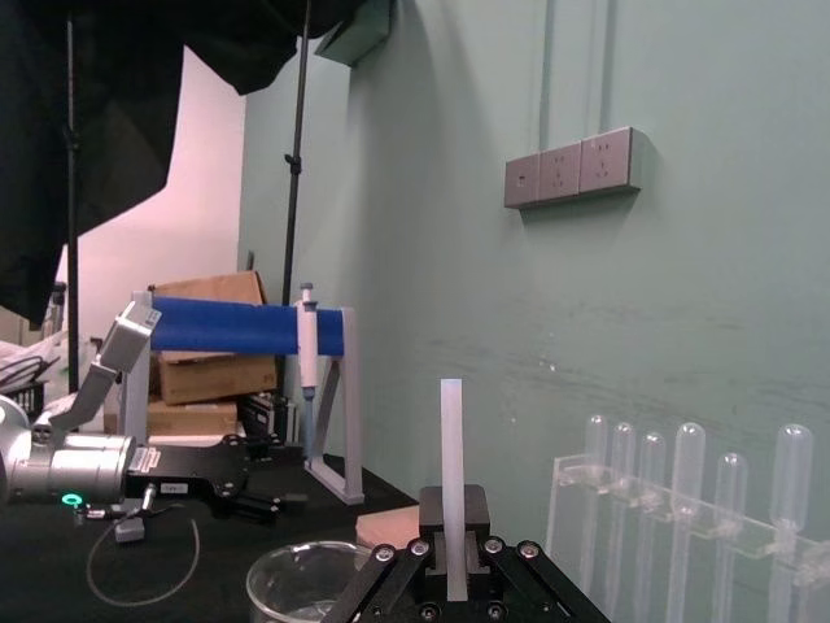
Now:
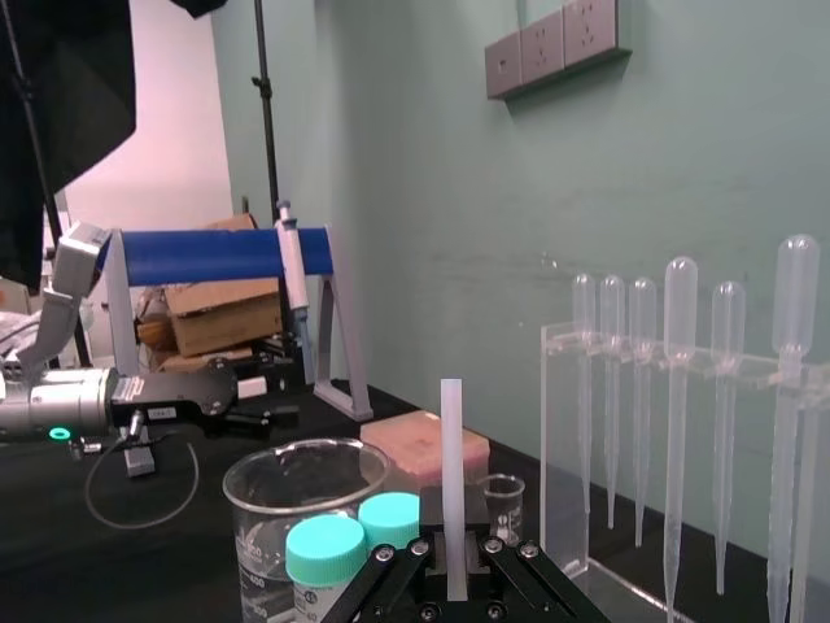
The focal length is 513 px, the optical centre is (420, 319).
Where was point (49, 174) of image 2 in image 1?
[77, 218]
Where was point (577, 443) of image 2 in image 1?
[578, 571]
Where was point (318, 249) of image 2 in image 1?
[332, 332]
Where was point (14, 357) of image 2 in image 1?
[46, 420]
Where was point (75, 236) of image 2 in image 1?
[131, 317]
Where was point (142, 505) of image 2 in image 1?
[130, 577]
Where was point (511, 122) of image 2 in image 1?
[524, 231]
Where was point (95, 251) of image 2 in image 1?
[147, 332]
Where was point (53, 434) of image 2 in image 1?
[66, 499]
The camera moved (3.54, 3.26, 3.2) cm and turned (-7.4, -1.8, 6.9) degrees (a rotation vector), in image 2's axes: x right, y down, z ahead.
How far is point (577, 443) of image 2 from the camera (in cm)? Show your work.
In image 1: (578, 571)
Lens distortion: small
Corrected for the turn = (578, 571) rotated by (7.4, 1.8, -6.9) degrees = (612, 475)
Disparity in x = 612 - 577 = 35 px
Pixels from centre = 612 - 420 = 192 px
Depth = (focal length · move right - pixels from centre · move ahead) / disparity = (513 · 3.54 - 192 · 3.2) / 35 = (1816.02 - 614.4) / 35 = 1201.62 / 35 = 34.3 cm
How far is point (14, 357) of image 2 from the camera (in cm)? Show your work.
In image 1: (46, 420)
Lens distortion: small
Corrected for the turn = (46, 420) rotated by (7.4, 1.8, -6.9) degrees = (88, 392)
Disparity in x = 88 - 14 = 74 px
Pixels from centre = 88 - 420 = -332 px
Depth = (focal length · move right - pixels from centre · move ahead) / disparity = (513 · 3.54 - (-332) · 3.2) / 74 = (1816.02 - (-1062.4)) / 74 = 2878.42 / 74 = 38.9 cm
